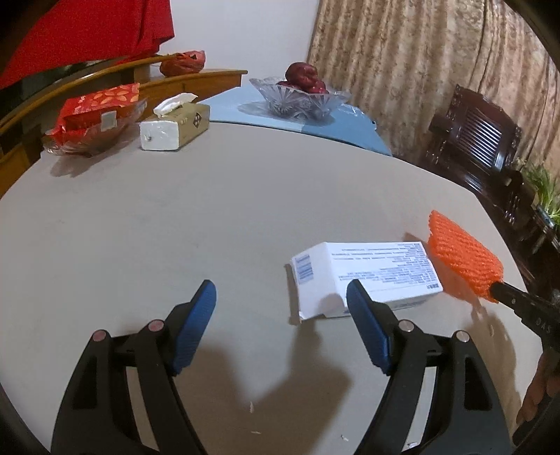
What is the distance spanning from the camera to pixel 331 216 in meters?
0.234

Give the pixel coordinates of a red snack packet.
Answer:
(94, 116)

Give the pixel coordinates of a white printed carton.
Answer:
(364, 276)

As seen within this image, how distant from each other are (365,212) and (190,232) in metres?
0.197

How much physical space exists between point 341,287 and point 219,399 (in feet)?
0.355

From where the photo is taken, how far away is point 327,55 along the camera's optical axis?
1708mm

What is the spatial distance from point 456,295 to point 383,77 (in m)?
2.183

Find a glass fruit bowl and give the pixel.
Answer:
(300, 94)

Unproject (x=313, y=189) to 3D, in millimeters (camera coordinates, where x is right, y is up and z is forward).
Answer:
(40, 51, 268)

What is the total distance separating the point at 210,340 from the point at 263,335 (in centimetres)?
3.7

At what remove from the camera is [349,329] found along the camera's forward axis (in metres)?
0.144

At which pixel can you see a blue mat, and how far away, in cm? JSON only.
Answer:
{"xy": [333, 126], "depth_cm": 49.0}

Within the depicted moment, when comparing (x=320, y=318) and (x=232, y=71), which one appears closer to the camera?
(x=320, y=318)

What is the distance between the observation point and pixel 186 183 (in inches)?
9.72

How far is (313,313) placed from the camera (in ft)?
0.436

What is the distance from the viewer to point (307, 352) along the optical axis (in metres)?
0.129

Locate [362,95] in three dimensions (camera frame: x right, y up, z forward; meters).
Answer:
(0.807, 1.342, 1.750)

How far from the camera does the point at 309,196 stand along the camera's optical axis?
256 mm

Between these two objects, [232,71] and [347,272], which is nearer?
[347,272]

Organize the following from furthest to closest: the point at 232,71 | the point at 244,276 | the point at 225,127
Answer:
the point at 232,71 → the point at 225,127 → the point at 244,276

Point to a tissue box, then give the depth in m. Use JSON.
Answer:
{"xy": [174, 126], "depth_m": 0.278}

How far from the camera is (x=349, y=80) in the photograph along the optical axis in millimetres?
1731
